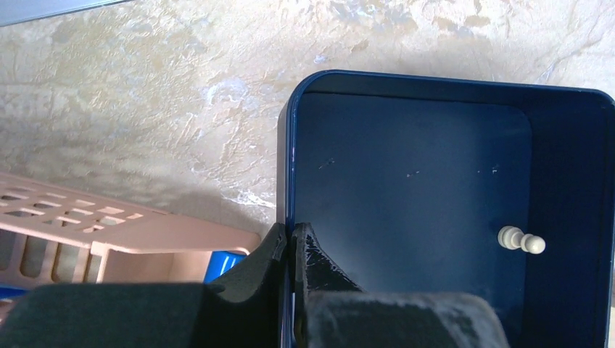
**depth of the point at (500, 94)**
7.3 in

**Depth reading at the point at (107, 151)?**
9.2 in

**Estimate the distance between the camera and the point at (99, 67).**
9.1 in

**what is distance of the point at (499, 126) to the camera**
8.5 in

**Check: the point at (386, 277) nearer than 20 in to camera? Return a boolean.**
True

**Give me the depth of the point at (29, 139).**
9.1 in

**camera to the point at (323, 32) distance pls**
9.1 in

